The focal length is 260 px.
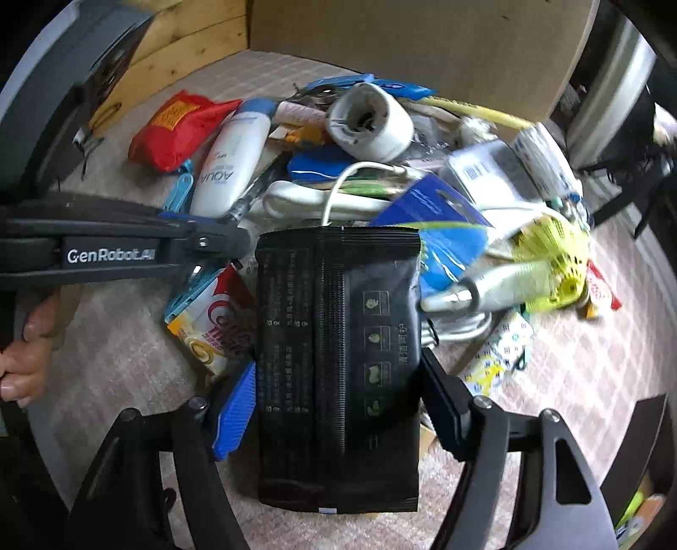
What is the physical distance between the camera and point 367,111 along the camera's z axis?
153 millimetres

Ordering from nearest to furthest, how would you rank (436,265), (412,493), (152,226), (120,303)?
1. (152,226)
2. (412,493)
3. (436,265)
4. (120,303)

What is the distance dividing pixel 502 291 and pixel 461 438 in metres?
0.086

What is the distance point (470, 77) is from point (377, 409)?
32.2 cm

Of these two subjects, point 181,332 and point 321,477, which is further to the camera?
point 181,332

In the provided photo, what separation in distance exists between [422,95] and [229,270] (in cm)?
24.4

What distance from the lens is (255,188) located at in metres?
0.176

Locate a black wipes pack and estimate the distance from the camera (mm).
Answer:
(339, 351), 101 mm

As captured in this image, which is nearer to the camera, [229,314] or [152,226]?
[152,226]

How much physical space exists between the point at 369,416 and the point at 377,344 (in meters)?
0.030

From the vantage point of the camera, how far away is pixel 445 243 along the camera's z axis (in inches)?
4.98

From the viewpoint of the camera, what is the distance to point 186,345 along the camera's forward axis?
0.420ft

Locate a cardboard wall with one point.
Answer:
(423, 50)

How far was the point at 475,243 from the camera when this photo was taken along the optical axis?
0.125m

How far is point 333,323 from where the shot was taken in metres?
0.104

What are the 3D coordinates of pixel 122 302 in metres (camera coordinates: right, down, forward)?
(-0.166, 0.016, 0.148)

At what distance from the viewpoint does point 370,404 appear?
96mm

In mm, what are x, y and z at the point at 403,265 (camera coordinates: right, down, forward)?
(28, -7, 111)

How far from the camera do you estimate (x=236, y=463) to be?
0.113 metres
